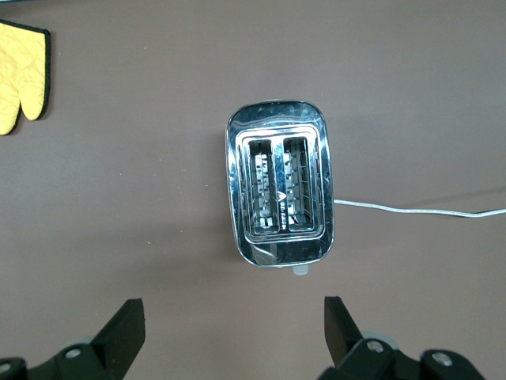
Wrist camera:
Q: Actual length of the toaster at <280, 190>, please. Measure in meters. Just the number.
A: 0.246
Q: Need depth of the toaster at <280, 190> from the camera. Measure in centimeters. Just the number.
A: 45.7
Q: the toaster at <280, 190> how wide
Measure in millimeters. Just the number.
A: 153
